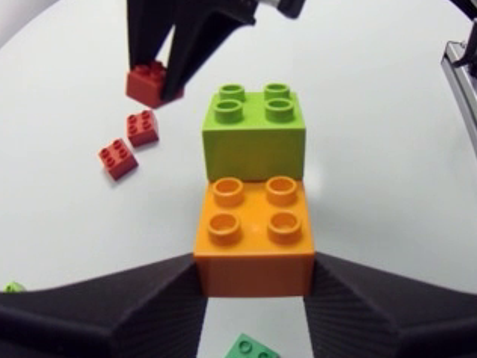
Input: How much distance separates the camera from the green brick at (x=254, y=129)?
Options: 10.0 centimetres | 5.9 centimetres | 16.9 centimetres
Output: 10.0 centimetres
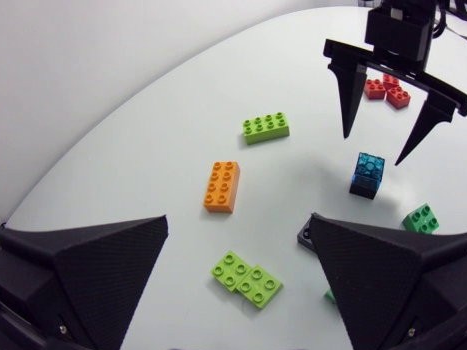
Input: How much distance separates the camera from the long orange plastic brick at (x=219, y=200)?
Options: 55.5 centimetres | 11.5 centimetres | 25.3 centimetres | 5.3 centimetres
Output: 25.3 centimetres
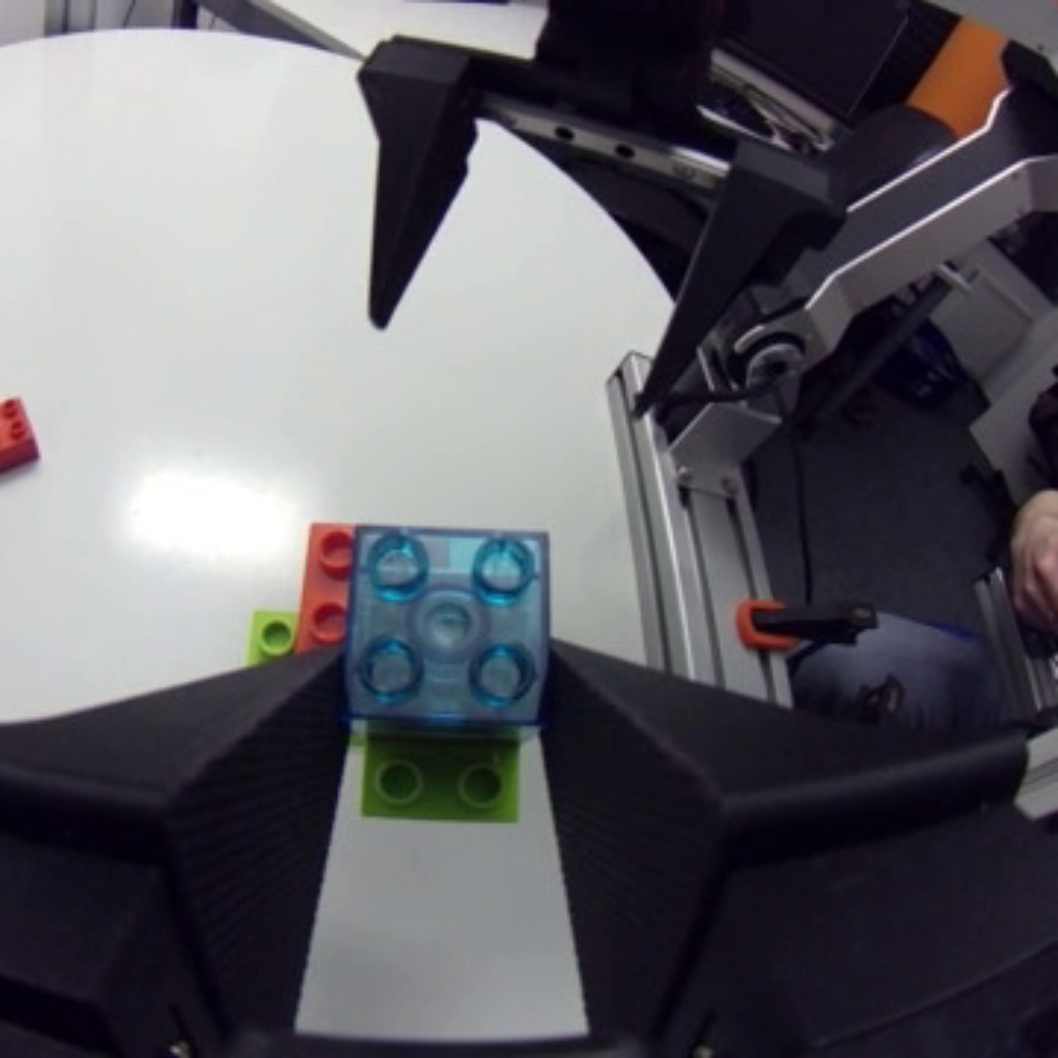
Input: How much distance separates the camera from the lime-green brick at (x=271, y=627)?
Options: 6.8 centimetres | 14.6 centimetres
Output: 14.6 centimetres
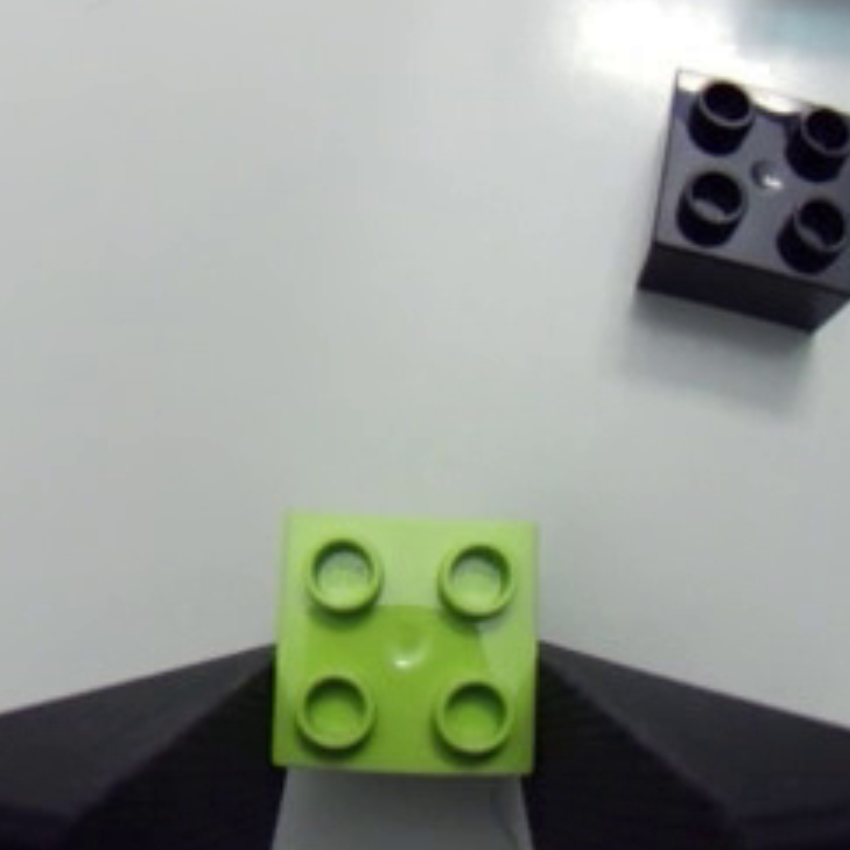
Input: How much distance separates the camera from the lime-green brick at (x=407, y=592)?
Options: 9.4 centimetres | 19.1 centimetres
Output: 9.4 centimetres
